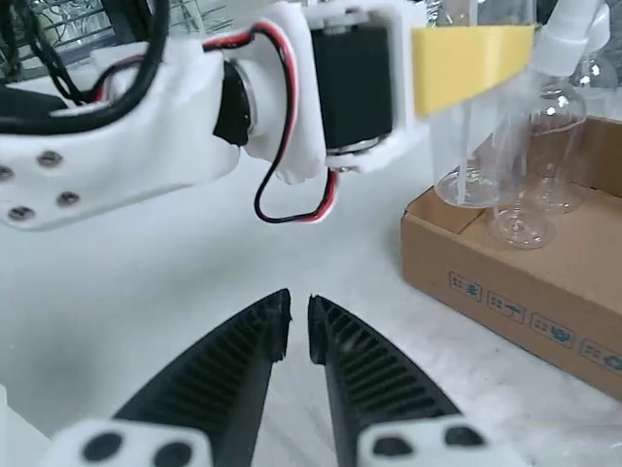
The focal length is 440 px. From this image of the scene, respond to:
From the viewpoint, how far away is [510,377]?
0.729ft

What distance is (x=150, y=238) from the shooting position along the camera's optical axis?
0.357m

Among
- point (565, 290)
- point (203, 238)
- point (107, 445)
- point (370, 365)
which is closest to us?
point (107, 445)

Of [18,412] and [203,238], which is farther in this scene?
[203,238]

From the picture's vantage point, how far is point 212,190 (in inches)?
15.77

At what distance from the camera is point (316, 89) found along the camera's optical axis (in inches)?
4.53

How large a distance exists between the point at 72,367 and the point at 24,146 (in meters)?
0.223

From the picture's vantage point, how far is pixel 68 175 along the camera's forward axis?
0.320 ft

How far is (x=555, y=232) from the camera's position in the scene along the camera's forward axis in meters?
0.286

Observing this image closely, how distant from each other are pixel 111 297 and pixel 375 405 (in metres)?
0.273

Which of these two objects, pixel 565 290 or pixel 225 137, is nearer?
pixel 225 137

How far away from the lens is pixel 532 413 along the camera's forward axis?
20.8 centimetres

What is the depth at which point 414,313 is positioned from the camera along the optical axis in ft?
0.853

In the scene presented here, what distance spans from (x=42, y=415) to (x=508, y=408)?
25.0 centimetres

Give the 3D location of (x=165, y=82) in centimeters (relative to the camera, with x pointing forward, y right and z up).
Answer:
(11.0, -3.8, 3.8)

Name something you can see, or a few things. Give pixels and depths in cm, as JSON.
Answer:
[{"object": "box", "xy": [514, 283], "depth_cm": 20.9}]

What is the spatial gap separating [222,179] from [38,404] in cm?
22.9

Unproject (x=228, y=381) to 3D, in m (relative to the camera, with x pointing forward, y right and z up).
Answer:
(0.095, -0.020, -0.032)
